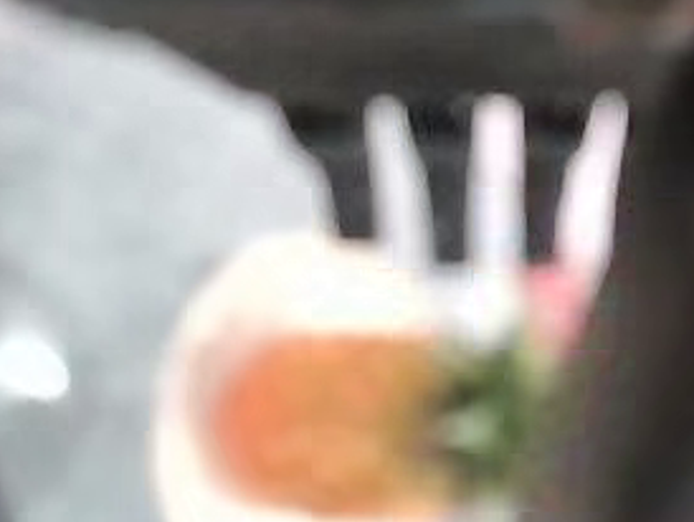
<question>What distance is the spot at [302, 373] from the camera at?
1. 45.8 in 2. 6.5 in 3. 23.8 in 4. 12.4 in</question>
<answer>4</answer>
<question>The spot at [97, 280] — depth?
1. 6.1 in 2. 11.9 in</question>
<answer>2</answer>
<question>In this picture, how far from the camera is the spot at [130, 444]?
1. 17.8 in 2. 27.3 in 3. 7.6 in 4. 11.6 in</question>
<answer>4</answer>
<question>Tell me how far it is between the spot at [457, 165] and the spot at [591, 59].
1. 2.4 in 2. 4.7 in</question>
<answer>1</answer>
